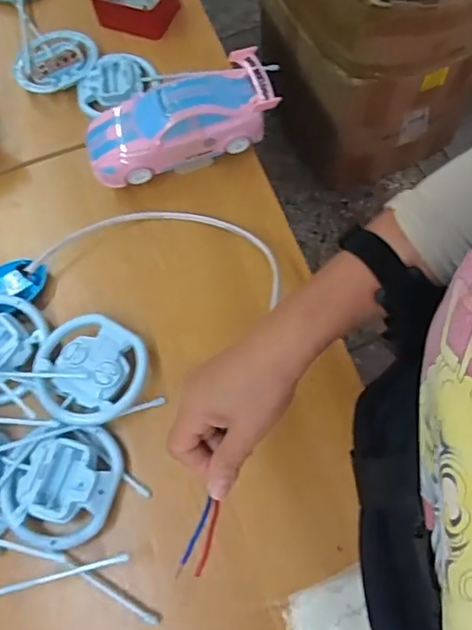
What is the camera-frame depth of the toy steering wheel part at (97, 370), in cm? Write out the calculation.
Edges: (32, 370), (148, 370)
Actual size across the view ≈ 10.9 cm
Apparent size = 148 - 32 = 116 px
Focal length ≈ 570 px
Depth = focal length × actual size / apparent size = 570 × 10.9 / 116 = 53.6 cm
